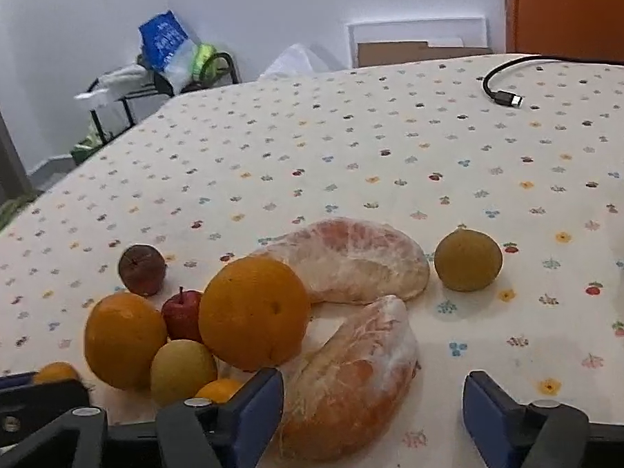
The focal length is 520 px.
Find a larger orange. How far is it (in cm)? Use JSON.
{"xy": [255, 306], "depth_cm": 17.8}
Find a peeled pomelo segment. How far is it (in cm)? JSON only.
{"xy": [343, 400], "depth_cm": 15.2}
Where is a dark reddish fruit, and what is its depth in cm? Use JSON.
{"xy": [140, 266], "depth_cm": 23.1}
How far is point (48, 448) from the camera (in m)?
0.072
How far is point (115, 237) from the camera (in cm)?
29.3
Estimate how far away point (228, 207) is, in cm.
29.7
